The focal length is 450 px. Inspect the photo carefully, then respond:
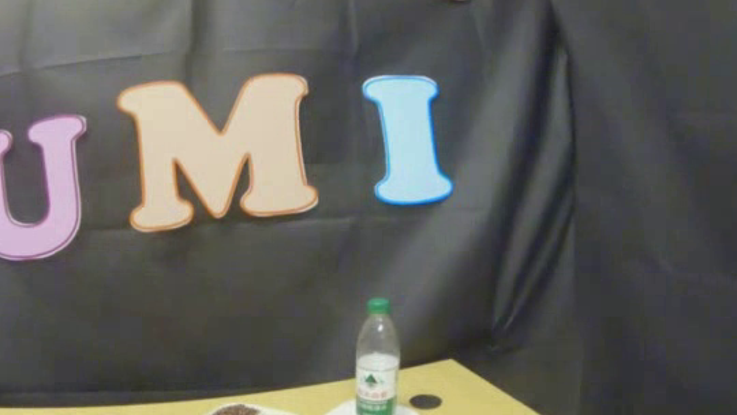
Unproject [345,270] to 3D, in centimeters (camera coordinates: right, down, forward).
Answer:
(-4.6, 15.0, 92.2)

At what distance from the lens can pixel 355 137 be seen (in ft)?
3.094

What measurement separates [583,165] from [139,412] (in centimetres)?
115.4

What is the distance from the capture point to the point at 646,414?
0.781 metres

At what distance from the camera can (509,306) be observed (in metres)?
1.003

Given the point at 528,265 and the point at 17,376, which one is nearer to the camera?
the point at 17,376

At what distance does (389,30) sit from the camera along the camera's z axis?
0.983 metres

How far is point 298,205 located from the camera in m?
0.895

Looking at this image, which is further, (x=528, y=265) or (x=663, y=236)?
(x=528, y=265)

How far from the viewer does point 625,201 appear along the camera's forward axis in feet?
3.024

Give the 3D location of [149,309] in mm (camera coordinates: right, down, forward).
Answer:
(-429, 222, 783)

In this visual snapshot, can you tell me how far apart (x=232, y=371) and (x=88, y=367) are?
31.3cm

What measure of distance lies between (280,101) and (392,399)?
0.681 m

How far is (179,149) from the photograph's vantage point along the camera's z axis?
826 mm

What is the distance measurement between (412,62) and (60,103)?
2.538 ft

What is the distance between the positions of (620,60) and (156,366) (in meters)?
1.317

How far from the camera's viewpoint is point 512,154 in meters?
0.995

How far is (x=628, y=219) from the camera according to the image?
914mm

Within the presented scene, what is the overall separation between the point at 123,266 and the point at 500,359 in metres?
0.895

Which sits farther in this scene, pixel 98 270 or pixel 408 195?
pixel 408 195

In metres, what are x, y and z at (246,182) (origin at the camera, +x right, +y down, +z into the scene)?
(-0.239, -0.062, 0.867)
